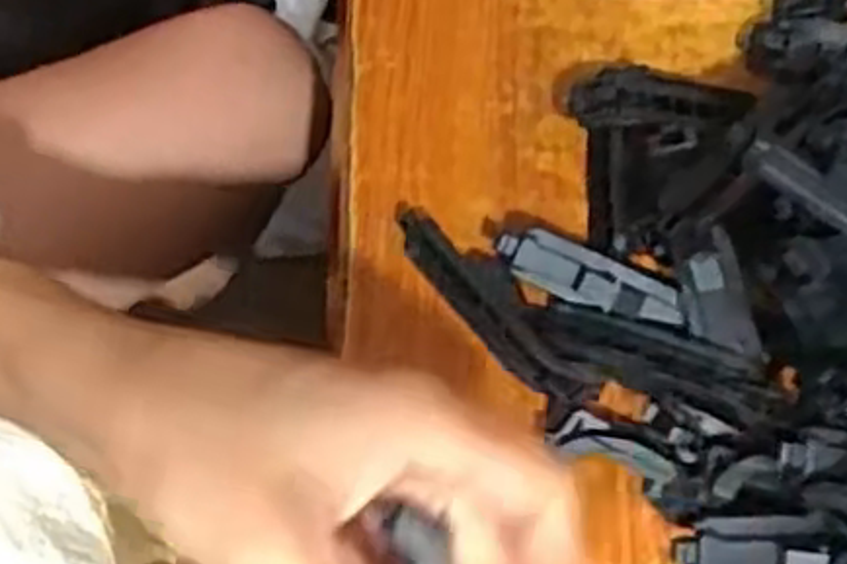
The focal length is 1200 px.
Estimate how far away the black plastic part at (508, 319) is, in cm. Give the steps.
Endpoints: (406, 207), (576, 404)
Physical size ≈ 7.9 cm
Size in the image = √((576 - 406)² + (404 - 207)²) = 260 px
Depth = focal length · physical size / size in the image = 1200 · 7.9 / 260 = 36.5 cm
